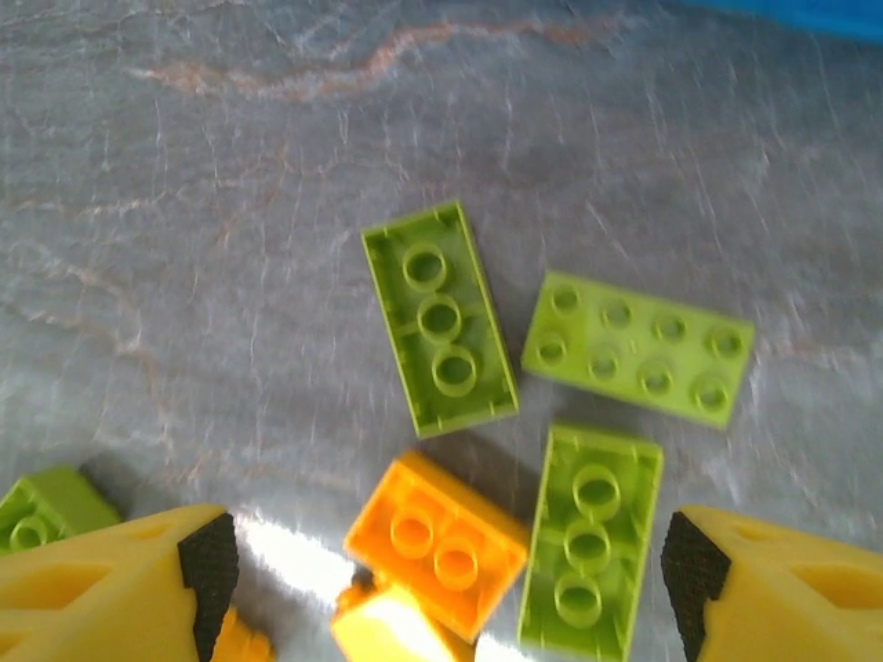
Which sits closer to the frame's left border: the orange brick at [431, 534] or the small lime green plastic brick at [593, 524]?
The orange brick
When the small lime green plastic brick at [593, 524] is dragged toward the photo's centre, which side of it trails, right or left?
Right
